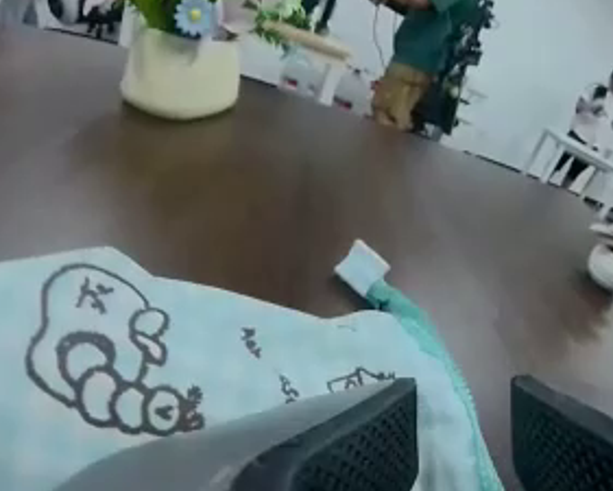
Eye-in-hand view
(1) what is distance of the spot at (267,173) to the camera
Answer in millimeters. No need to be exact.
Solution: 301
(2) Would you say the spot at (537,127) lies more than 1000 mm from where the camera is? Return a boolean.
Solution: true
(3) How much extra distance from the camera does the spot at (230,44) have compared with the spot at (424,234), in millimeters? No need to be exact.
Solution: 49
(4) Estimate depth: the spot at (555,22). Answer in millimeters. No need to be exact.
Solution: 2205
(5) In terms of depth, which comes first from the camera: the spot at (201,97) or the spot at (609,51)?
Solution: spot at (201,97)
